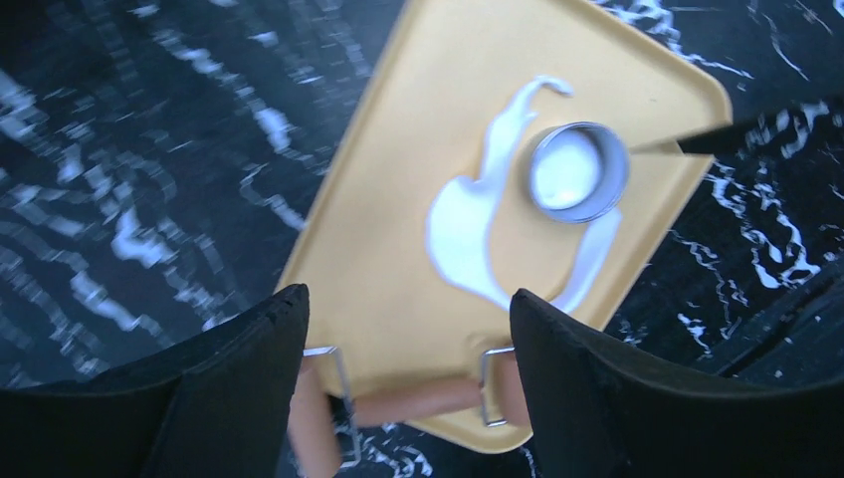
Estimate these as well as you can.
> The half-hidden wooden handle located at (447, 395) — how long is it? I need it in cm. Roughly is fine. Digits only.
9
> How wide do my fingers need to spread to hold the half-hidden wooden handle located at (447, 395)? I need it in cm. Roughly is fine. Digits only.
2
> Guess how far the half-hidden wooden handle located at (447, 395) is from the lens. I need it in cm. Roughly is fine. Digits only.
30
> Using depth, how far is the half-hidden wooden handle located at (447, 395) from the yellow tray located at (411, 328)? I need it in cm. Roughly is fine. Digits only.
5
